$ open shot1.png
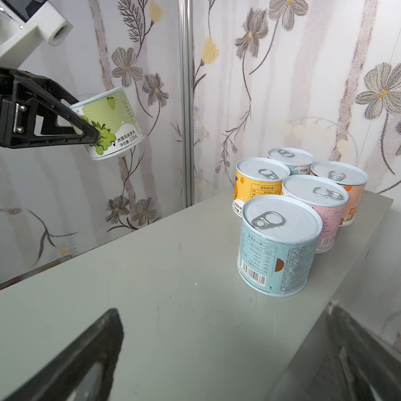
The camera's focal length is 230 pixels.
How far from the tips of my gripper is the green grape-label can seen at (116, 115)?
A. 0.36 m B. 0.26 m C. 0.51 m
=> B
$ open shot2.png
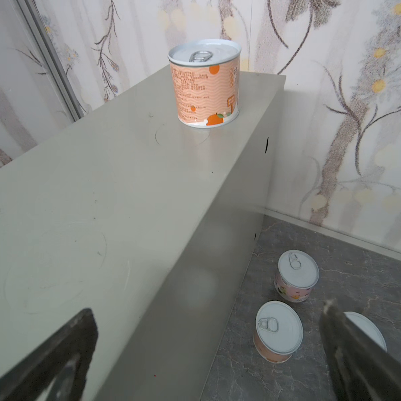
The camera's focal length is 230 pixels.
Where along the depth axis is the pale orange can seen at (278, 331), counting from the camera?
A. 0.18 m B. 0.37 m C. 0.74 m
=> B
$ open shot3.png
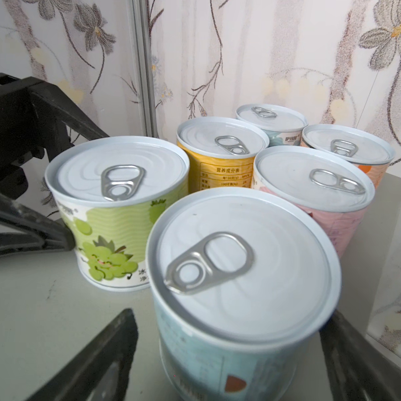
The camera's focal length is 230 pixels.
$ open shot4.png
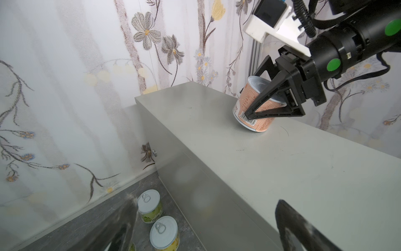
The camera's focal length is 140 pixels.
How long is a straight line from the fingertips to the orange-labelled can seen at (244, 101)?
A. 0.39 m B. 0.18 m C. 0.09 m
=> B
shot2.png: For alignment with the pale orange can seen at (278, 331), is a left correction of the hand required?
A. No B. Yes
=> A
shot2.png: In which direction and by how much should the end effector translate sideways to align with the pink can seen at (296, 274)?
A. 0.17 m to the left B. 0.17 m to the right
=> B
